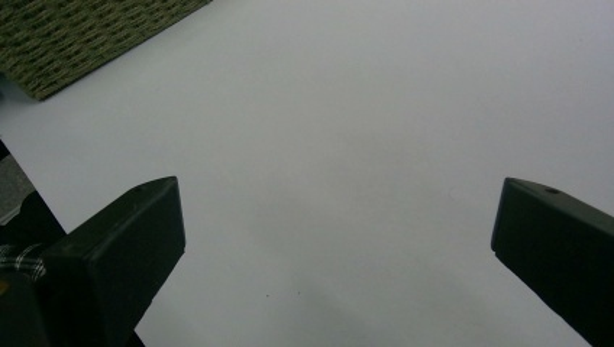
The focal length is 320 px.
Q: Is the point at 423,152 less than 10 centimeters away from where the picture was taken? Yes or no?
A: no
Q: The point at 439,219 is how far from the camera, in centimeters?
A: 21 centimeters.
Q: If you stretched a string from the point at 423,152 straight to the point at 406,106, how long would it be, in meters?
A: roughly 0.05 meters
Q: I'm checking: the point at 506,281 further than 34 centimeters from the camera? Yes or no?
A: no
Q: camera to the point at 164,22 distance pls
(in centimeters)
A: Roughly 40 centimeters.
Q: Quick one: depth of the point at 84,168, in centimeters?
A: The camera is 28 centimeters from the point at 84,168.
